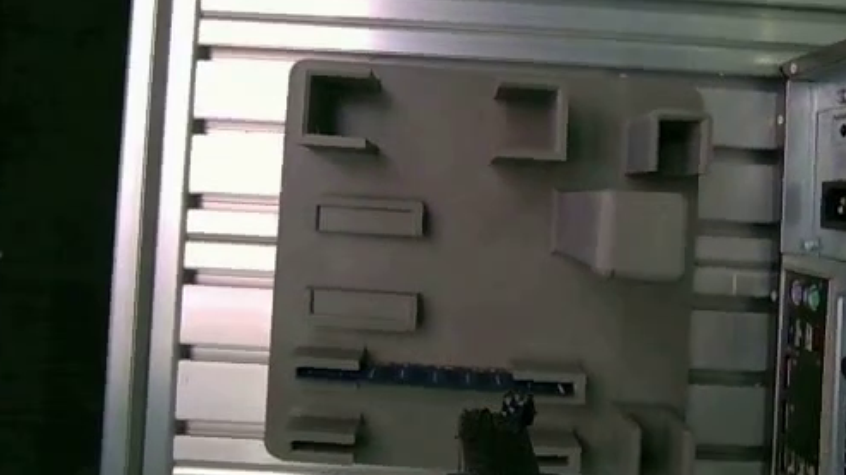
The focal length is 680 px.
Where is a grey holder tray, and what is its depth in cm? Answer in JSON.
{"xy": [488, 225], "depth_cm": 35.4}
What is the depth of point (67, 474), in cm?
113.2
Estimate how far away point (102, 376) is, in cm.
113.6
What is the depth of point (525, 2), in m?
0.365
